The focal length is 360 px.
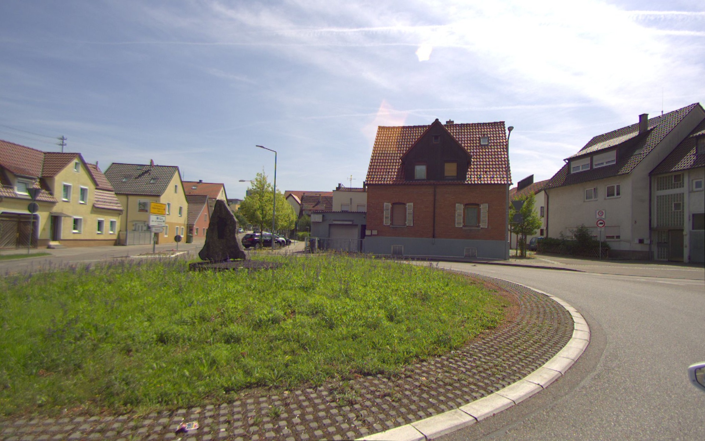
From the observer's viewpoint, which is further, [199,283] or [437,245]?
[437,245]

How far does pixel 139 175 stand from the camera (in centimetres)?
4291

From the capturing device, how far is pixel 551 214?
3485 centimetres

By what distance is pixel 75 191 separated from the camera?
3019cm

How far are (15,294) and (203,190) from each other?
6495cm

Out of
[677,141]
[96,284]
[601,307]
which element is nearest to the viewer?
[96,284]

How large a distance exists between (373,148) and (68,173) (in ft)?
81.6

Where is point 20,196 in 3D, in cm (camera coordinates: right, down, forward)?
(-2328, -176, 2515)

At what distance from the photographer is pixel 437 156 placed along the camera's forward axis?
80.1 feet

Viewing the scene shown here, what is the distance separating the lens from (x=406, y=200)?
2472 centimetres

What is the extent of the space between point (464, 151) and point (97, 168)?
3450 cm

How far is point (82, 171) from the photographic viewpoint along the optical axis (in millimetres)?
30981

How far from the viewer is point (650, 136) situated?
28.0 m

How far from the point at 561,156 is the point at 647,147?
7823 mm

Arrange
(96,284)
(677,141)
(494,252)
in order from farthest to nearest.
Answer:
(677,141)
(494,252)
(96,284)

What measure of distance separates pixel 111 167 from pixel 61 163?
15934 mm

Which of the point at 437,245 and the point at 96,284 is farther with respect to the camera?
the point at 437,245

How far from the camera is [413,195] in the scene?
969 inches

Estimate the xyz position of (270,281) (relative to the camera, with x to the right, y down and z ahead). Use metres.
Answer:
(-1.61, 1.07, 6.90)

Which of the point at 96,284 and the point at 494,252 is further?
the point at 494,252

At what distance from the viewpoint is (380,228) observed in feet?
82.4

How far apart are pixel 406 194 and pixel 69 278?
20119 mm

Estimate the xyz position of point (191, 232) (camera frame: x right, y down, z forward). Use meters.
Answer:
(-24.08, 1.26, 53.20)
